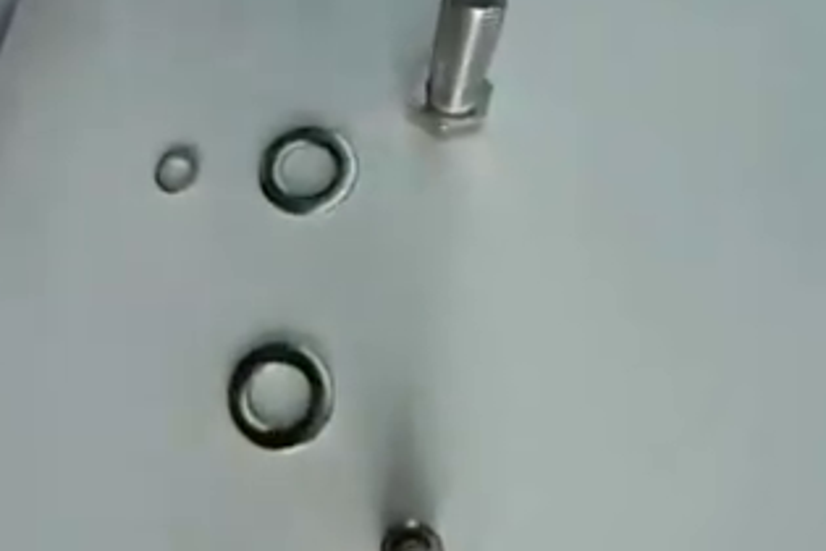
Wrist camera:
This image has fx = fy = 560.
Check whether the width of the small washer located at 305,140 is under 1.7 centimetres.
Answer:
No
